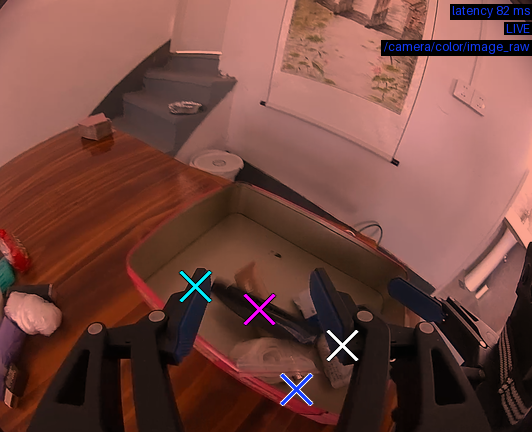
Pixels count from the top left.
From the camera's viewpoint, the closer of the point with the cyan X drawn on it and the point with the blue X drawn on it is the point with the cyan X drawn on it.
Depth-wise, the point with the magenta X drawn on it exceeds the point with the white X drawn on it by 4 in.
